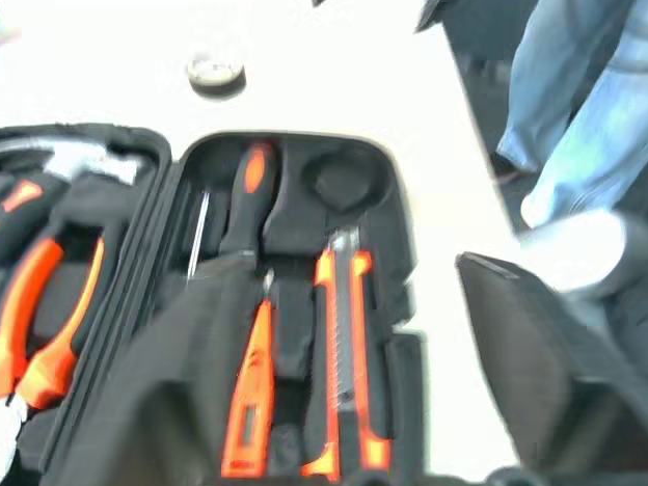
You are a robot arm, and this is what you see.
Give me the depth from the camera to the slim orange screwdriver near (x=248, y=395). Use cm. 18.3
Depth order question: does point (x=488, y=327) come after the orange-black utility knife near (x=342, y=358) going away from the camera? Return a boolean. false
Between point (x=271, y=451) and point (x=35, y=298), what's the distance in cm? 14.4
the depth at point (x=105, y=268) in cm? 21.2
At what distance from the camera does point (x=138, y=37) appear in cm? 38.9
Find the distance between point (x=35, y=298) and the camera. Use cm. 20.8
